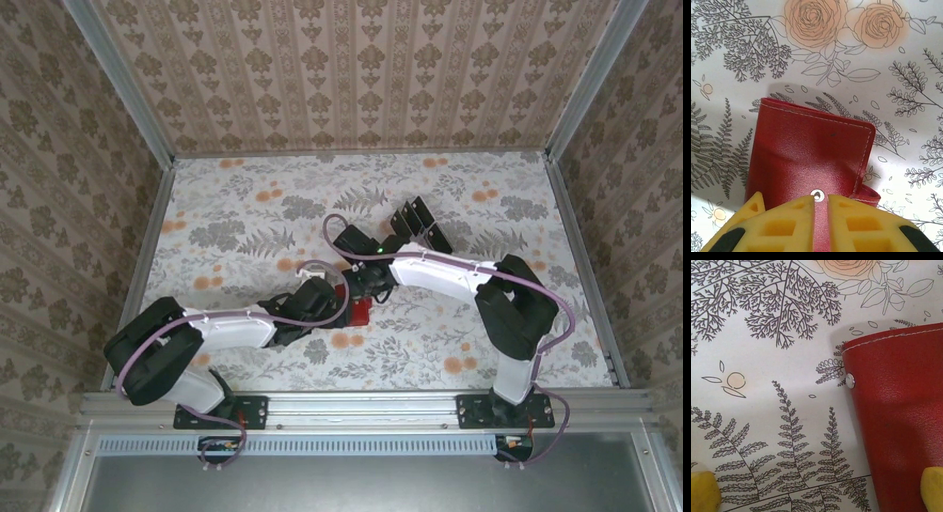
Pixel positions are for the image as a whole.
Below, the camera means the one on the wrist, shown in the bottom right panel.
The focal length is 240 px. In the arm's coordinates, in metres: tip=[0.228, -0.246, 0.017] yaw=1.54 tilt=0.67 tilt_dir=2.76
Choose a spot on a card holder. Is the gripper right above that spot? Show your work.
Card holder: at (922, 413)
Where the gripper would land: (819, 472)
Gap right in the image ≈ 0.040 m
Gap up in the image ≈ 0.024 m
Image right, in the arm's axes = (cos(yaw), sin(yaw)) = (cos(1.54), sin(1.54)) = (0.031, 1.000)
Image up, in the arm's axes = (-sin(yaw), cos(yaw)) = (-1.000, 0.031)
Move = gap right × image right + gap up × image up = 0.040 × (0.031, 1.000) + 0.024 × (-1.000, 0.031) = (-0.023, 0.041) m
New position = tip + move = (0.228, -0.246) + (-0.023, 0.041) = (0.205, -0.205) m
Distance to move = √((-0.023)² + 0.041²) = 0.047 m
Lined up (within 0.02 m)? 0.047 ≥ 0.02, so no
